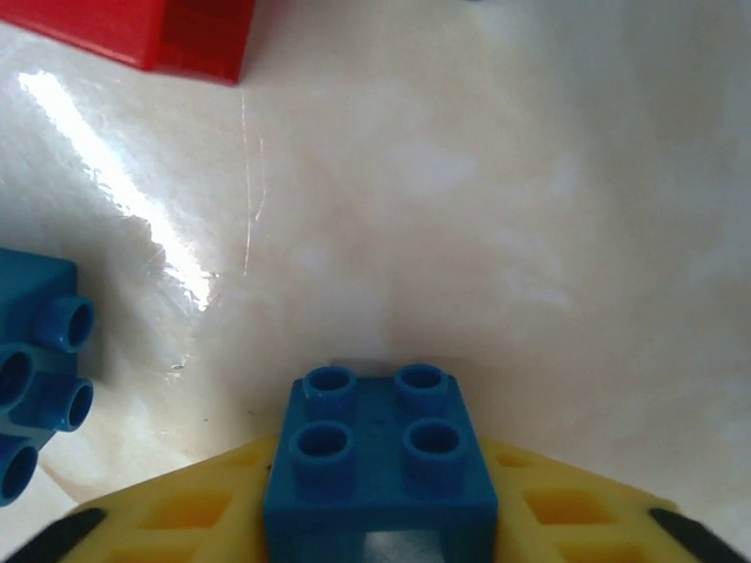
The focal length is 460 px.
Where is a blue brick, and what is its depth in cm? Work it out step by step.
Position in the image: (379, 472)
Endpoints: (273, 463), (484, 463)
Apparent size = 484 - 273 = 211 px
True size ≈ 3.2 cm
Distance = focal length · true size / apparent size = 460 · 3.2 / 211 = 7.0 cm
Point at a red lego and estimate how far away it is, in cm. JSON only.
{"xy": [194, 38], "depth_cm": 4.8}
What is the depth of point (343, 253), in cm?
8.1
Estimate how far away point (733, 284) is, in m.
0.086
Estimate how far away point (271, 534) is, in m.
0.064
